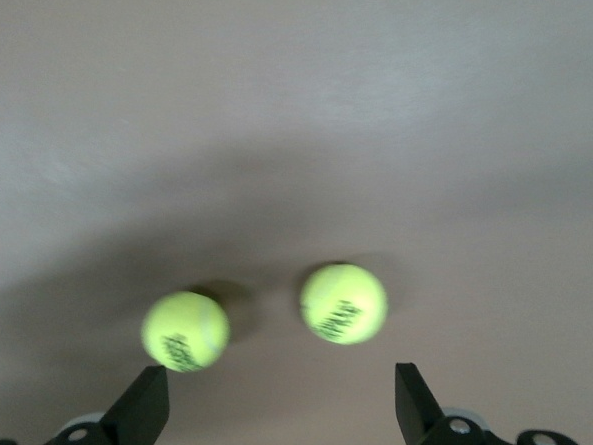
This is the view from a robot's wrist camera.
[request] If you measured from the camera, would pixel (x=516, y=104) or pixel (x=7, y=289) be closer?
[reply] Pixel (x=516, y=104)
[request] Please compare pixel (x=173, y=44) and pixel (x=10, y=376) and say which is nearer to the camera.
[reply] Pixel (x=173, y=44)
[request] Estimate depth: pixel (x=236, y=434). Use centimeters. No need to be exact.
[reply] 41 cm
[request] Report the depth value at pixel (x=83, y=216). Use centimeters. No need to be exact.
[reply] 36 cm
